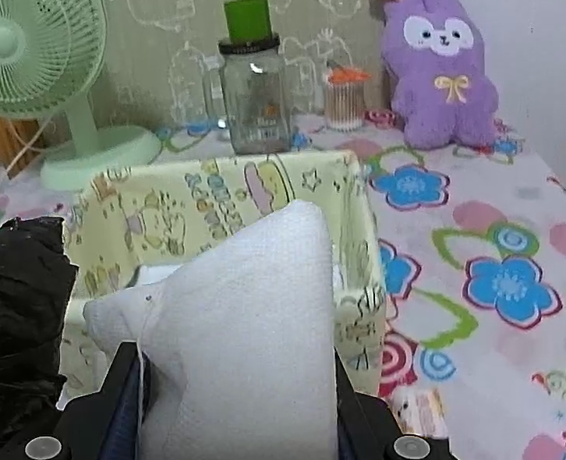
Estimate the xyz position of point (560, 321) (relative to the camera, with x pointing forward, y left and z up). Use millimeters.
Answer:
(305, -205, -65)

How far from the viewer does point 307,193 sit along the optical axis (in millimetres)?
346

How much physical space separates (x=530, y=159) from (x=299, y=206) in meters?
0.503

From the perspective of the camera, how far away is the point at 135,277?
0.378 meters

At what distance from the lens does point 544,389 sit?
0.260m

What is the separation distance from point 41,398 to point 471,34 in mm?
600

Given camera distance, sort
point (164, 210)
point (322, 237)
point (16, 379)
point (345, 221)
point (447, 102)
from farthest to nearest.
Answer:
point (447, 102), point (164, 210), point (345, 221), point (16, 379), point (322, 237)

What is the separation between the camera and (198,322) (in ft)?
0.344

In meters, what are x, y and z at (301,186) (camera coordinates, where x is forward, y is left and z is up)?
(0.344, -0.013, 0.031)

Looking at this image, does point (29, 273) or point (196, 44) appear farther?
point (196, 44)

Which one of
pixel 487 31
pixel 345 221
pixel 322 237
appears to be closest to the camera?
pixel 322 237

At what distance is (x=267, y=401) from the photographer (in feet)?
0.289

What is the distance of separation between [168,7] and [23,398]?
0.615 m

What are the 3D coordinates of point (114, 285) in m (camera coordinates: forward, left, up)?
(0.342, 0.126, -0.042)

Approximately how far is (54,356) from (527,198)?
45.0 cm

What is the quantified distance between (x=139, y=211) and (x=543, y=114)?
0.639m

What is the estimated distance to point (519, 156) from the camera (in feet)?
1.710

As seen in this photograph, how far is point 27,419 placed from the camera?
0.413ft

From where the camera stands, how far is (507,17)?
1.964 feet

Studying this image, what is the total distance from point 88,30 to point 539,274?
0.484m

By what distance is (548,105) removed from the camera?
66.4 centimetres

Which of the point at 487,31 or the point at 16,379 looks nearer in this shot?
the point at 16,379
